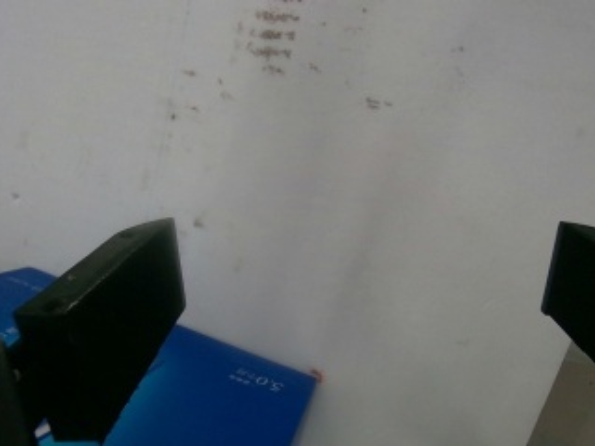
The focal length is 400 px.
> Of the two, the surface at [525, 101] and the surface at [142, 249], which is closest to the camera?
the surface at [142, 249]
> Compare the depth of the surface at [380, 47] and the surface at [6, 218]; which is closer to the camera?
the surface at [380, 47]
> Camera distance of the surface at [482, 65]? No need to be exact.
approx. 232 millimetres
